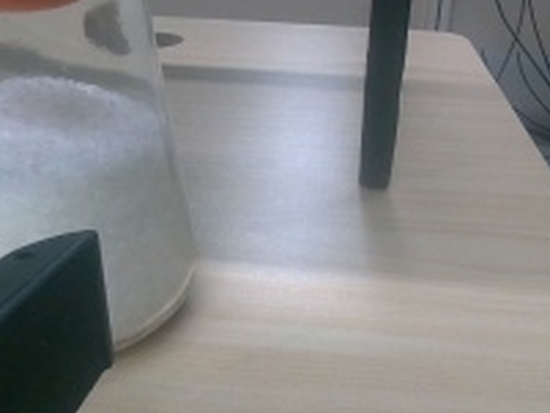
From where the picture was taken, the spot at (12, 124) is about 12.9 centimeters away.
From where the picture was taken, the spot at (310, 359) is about 16.7 centimeters away.
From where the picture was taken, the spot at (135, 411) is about 15.3 centimeters away.
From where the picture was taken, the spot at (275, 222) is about 23.3 centimeters away.
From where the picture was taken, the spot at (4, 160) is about 13.1 centimeters away.
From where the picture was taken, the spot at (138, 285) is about 15.6 centimeters away.
